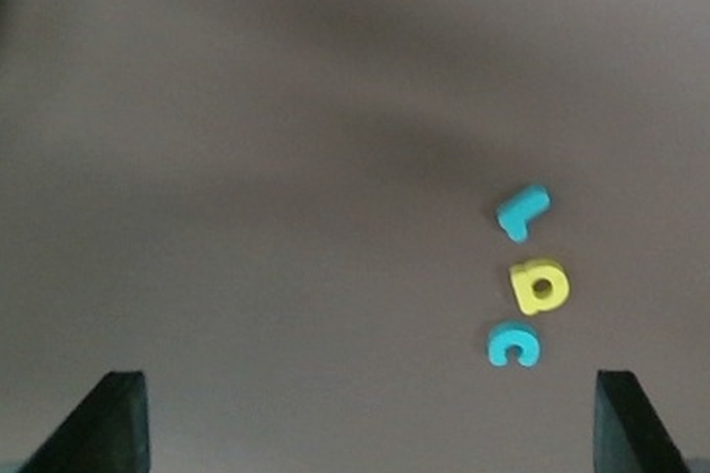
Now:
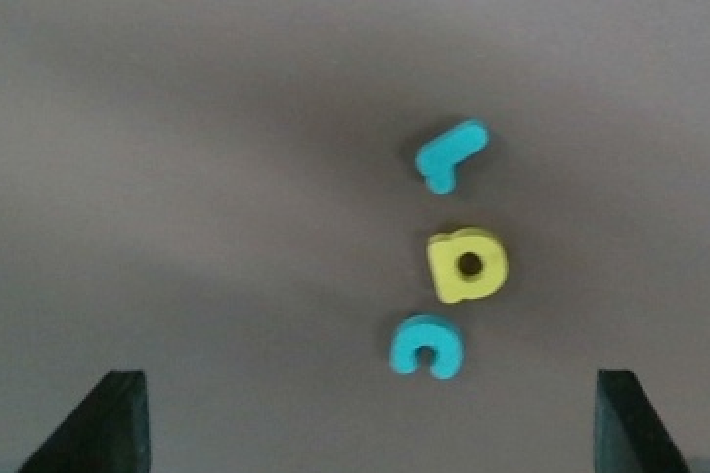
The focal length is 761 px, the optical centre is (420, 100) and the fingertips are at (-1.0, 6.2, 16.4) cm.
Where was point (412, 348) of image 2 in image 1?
[503, 347]
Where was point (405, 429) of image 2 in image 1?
[501, 402]
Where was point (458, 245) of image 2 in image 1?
[532, 274]
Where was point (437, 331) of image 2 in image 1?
[521, 334]
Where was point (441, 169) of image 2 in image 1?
[517, 224]
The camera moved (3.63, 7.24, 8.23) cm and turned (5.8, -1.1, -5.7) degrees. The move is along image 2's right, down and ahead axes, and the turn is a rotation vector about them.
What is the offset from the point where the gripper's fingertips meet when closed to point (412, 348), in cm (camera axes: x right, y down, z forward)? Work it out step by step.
Same point in image 1: (503, 347)
Lens distortion: small
Corrected for the turn = (503, 347) rotated by (-5.8, 1.1, 5.7) degrees = (491, 444)
Parallax in y = 444 - 348 = 96 px
Pixels from centre = 444 - 100 = 344 px
Depth = (focal length * move down - pixels from centre * move ahead) / parallax = (761 * 7.24 - 344 * 8.23) / 96 = (5509.64 - 2831.12) / 96 = 2678.52 / 96 = 27.9 cm
Right of the camera = (x - centre x) * depth / focal length = (412 - 420) * 27.9 / 761 = -0.3 cm
Down from the camera = (y - centre y) * depth / focal length = (348 - 100) * 27.9 / 761 = 9.1 cm
From the fingertips = (right, down, depth) - fingertips = (-0.3, 9.1, 27.9) - (-1.0, 6.2, 16.4) = (0.7, 2.9, 11.5) cm
Between the fingers? no
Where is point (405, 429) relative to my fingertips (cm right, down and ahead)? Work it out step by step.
Same point in image 1: (501, 402)
Lens distortion: small
Corrected for the turn = (501, 402) rotated by (-5.8, 1.1, 5.7) degrees = (484, 504)
Parallax in x = 484 - 405 = 79 px
Pixels from centre = 484 - 420 = 64 px
Depth = (focal length * move right - pixels from centre * move ahead) / parallax = (761 * 3.63 - 64 * 8.23) / 79 = (2762.43 - 526.72) / 79 = 2235.71 / 79 = 28.3 cm
Right of the camera = (x - centre x) * depth / focal length = (405 - 420) * 28.3 / 761 = -0.6 cm
Down from the camera = (y - centre y) * depth / focal length = (429 - 100) * 28.3 / 761 = 12.2 cm
From the fingertips = (right, down, depth) - fingertips = (-0.6, 12.2, 28.3) - (-1.0, 6.2, 16.4) = (0.4, 6.0, 11.9) cm
Between the fingers? no
